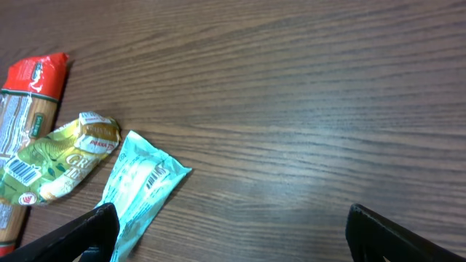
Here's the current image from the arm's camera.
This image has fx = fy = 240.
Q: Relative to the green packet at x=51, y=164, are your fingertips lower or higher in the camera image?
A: Lower.
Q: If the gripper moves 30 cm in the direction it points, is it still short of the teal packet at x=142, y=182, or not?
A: No.
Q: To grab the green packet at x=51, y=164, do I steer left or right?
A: Left.
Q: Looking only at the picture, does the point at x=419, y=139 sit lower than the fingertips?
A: No.
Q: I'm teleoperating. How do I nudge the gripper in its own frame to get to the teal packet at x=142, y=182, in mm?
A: Left: 89 mm, then down: 74 mm, then forward: 119 mm.
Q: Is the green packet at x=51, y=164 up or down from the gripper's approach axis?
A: Down.
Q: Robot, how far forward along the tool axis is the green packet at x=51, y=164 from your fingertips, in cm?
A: About 13.9 cm.
